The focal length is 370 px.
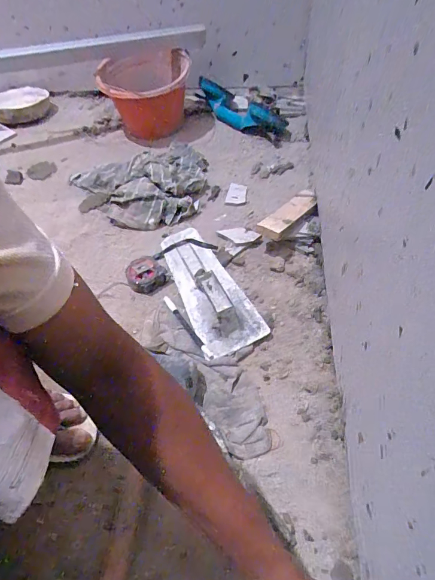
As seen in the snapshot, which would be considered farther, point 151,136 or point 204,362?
point 151,136

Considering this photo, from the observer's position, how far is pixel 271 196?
847 mm

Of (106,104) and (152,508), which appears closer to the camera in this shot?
(152,508)

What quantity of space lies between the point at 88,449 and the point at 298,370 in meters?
0.326

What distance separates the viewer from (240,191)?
34.35 inches

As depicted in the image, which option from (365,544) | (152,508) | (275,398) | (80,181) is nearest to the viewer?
(365,544)

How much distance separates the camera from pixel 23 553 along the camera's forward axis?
0.439 m

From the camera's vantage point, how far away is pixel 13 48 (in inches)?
43.22

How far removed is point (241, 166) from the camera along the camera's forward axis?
981 mm

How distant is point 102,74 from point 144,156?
1.413 feet

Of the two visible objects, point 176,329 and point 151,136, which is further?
point 151,136

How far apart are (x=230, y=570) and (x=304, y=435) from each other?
0.187 metres

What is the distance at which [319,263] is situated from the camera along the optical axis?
27.94 inches

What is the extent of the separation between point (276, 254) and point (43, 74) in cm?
102.7

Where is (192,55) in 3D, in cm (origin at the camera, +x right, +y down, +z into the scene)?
(-7.1, -67.5, 106.9)

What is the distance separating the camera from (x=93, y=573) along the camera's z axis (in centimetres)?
43.7

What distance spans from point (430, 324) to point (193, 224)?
0.491 m

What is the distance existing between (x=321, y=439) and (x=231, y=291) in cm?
28.2

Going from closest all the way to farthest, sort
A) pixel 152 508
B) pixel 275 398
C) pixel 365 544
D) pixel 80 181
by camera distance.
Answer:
1. pixel 365 544
2. pixel 152 508
3. pixel 275 398
4. pixel 80 181

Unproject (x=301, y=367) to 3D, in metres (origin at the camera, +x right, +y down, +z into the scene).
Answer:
(0.130, 0.120, 0.582)

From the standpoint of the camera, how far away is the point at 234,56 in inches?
43.59

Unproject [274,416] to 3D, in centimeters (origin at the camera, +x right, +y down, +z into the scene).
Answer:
(8.2, 18.3, 54.1)

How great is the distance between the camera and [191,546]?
45.6cm
